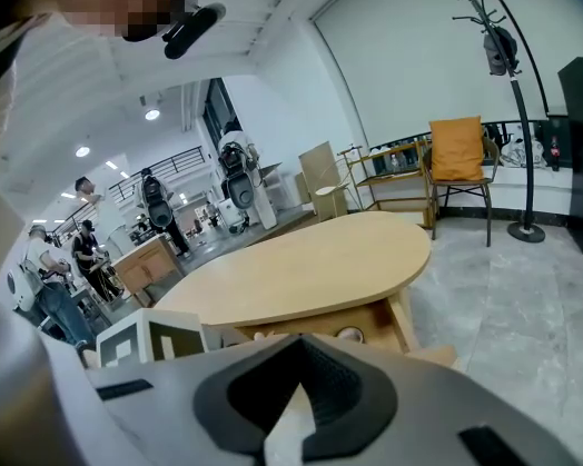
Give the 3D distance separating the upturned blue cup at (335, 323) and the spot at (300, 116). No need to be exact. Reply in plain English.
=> I don't see an upturned blue cup.
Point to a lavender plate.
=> The camera can't see the lavender plate from here.
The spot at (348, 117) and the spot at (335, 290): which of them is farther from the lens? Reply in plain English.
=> That's the spot at (348, 117).
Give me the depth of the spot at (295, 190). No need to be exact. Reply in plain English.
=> It's roughly 9 ft from the lens.
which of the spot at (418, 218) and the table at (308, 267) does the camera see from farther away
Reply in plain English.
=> The more distant is the spot at (418, 218).
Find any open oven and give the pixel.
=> I can't spot any open oven.
